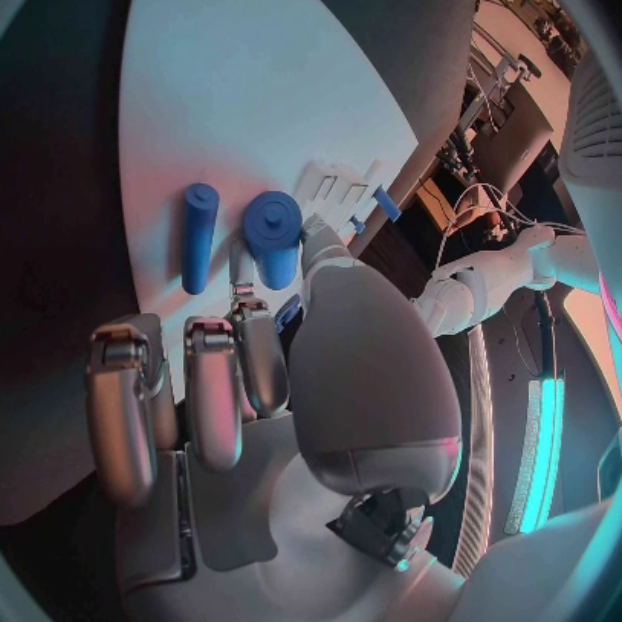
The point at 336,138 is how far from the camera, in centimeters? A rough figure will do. The camera is separated from the point at 336,138 by 12 cm.
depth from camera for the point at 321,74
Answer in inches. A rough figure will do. The camera sees the point at 321,74 at a depth of 3 in.
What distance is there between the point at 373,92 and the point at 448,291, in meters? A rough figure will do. In the real scene, the point at 373,92 and the point at 448,291 are separated by 0.31 m, point to point.
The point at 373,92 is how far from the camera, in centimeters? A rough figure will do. From where the picture was taken, the point at 373,92 is about 11 cm away.
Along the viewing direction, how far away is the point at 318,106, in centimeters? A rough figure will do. The camera sees the point at 318,106 at a depth of 9 cm.
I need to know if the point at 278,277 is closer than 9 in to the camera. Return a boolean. true
